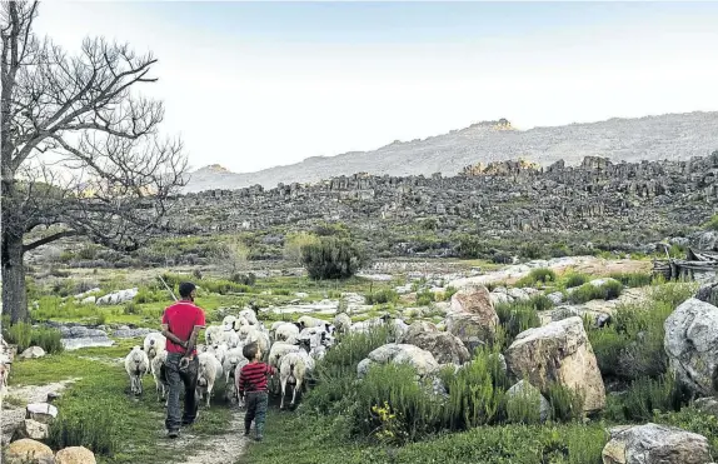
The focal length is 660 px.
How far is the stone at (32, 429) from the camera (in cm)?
694.1
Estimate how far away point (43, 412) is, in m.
7.53
